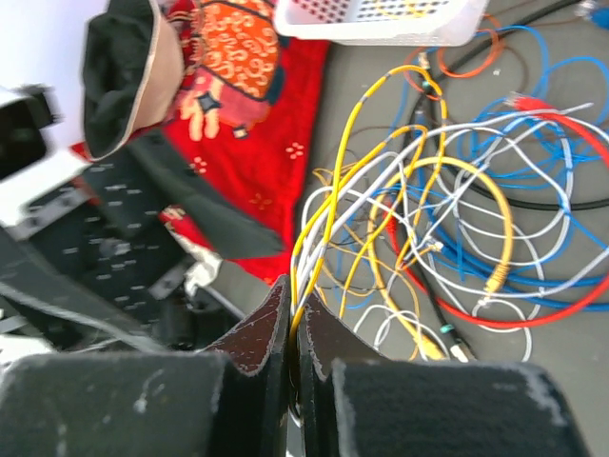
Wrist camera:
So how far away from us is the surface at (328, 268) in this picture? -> 50 centimetres
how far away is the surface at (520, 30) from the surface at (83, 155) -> 68 centimetres
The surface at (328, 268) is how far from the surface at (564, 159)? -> 28 centimetres
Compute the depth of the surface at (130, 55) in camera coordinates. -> 52 centimetres
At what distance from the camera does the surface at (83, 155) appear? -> 66 centimetres
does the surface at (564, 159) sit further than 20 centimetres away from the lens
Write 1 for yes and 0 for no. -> 1
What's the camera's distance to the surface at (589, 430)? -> 30 centimetres
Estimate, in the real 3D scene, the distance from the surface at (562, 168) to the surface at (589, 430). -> 22 centimetres
